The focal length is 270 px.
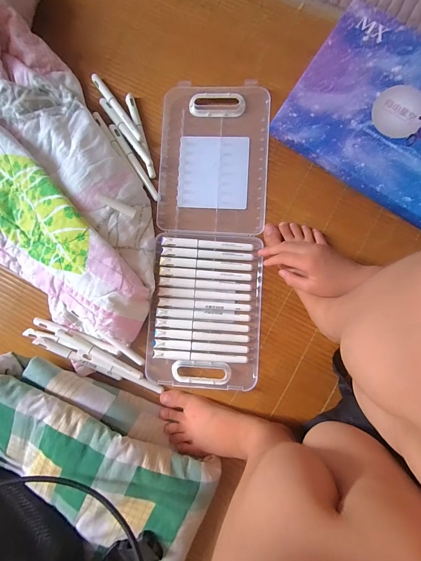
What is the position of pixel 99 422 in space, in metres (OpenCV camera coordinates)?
(-0.136, 0.174, 0.328)

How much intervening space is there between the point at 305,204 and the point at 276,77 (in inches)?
7.62

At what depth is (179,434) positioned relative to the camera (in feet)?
1.216

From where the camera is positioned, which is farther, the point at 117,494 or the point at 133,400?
the point at 133,400

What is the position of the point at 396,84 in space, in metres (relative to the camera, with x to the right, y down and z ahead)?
(0.242, -0.254, 0.348)

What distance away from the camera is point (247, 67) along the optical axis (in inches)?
15.88

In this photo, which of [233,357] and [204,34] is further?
[204,34]

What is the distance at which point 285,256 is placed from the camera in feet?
1.107

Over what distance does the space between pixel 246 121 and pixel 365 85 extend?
16.0 cm

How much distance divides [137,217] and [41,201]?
0.122 metres

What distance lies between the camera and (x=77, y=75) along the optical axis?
416 mm

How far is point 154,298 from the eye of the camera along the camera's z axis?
15.24 inches

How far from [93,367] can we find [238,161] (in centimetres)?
37.1

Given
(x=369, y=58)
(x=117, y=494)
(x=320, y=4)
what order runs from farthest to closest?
(x=320, y=4)
(x=369, y=58)
(x=117, y=494)

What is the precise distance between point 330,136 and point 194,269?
0.256 m

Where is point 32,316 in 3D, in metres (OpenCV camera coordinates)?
(-0.272, 0.055, 0.410)

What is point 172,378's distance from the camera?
1.261ft

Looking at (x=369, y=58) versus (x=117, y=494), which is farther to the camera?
(x=369, y=58)

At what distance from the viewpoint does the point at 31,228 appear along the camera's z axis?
36.7 cm

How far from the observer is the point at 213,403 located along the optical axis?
0.370 meters

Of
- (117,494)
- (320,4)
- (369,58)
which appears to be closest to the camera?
(117,494)

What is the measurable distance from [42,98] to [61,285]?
27.1 centimetres

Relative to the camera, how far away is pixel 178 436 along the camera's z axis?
0.371 m
